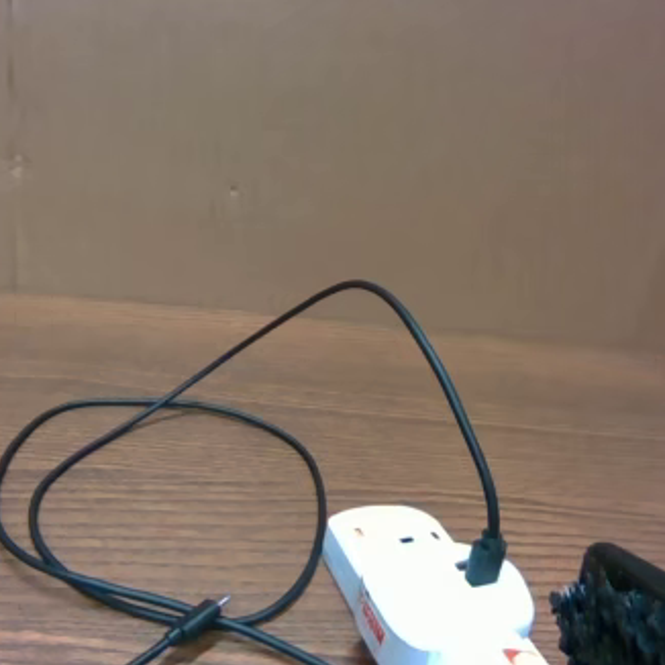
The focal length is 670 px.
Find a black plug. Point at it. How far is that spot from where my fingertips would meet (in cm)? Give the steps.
Where the fingertips would meet: at (256, 574), depth ≈ 9.5 cm
Black plug: at (488, 547), depth ≈ 26.6 cm
Ahead = object depth - fingertip depth = 26.6 - 9.5 = 17.1 cm
Right of the fingertips ≈ 9.3 cm
Down from the fingertips ≈ 5.3 cm
Total distance = √(ahead² + right² + down²) = √(17.1² + 9.3² + 5.3²) = 20.2 cm
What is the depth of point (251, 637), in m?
0.297
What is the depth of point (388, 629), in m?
0.256
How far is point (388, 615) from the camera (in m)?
0.259
